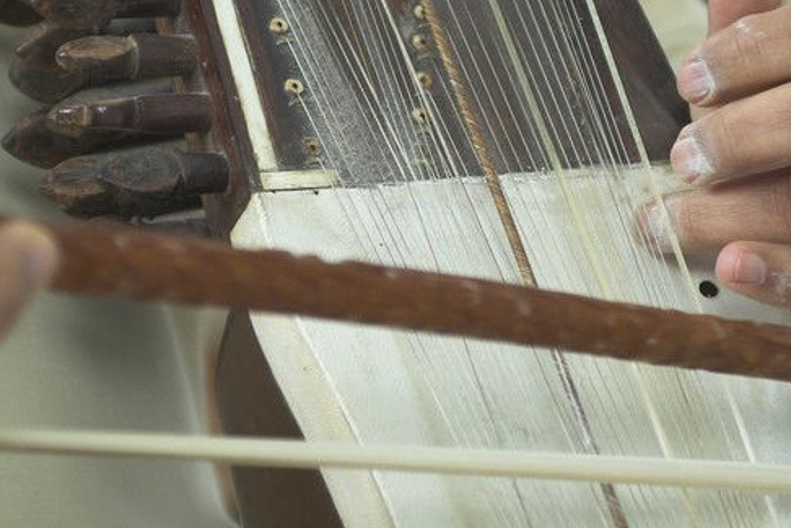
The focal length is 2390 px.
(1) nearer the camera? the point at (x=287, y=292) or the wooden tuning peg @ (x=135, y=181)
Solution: point at (x=287, y=292)
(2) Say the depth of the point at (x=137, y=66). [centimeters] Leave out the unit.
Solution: 62.1
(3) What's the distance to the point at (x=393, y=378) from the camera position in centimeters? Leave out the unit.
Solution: 56.6
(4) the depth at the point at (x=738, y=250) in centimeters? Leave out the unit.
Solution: 60.9
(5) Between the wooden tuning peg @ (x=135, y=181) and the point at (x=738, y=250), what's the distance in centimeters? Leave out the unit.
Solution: 15.5
